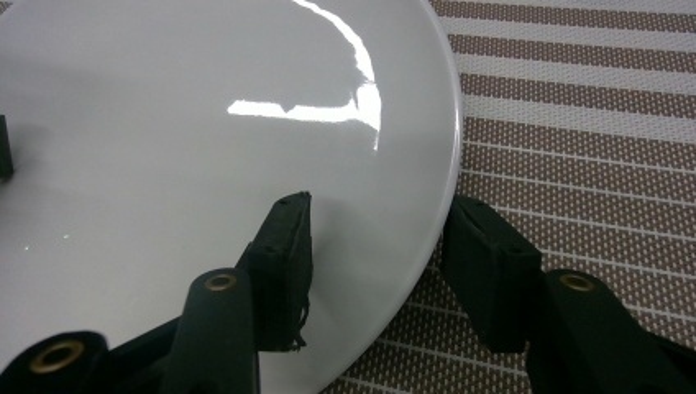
camera-to-plate at 206,163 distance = 0.130 m.
further back: the surface at 398,322 or the surface at 224,288 = The surface at 398,322.
closest to lens, the surface at 51,289 or the surface at 114,40 = The surface at 51,289.
Euclidean distance the plate at 206,163 to the surface at 51,289 = 0.061 m.
the surface at 302,196 vs the surface at 288,114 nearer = The surface at 302,196.
camera-to-surface at 186,250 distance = 0.112 m.
